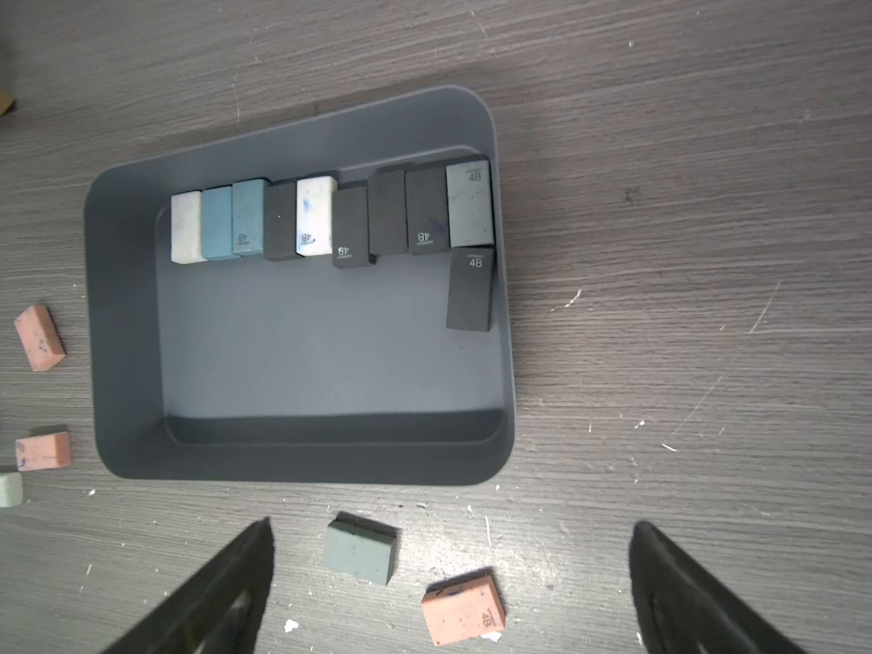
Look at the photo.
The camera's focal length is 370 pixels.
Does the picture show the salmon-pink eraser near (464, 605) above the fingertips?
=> No.
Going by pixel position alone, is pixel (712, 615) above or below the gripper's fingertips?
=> In the camera image, pixel (712, 615) is below the gripper's fingertips.
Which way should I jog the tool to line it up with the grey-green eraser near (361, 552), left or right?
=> Left, I think.
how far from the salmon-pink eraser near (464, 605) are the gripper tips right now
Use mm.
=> I estimate 153 millimetres.
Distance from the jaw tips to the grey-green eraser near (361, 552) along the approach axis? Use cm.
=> 8.4 centimetres along the approach axis.
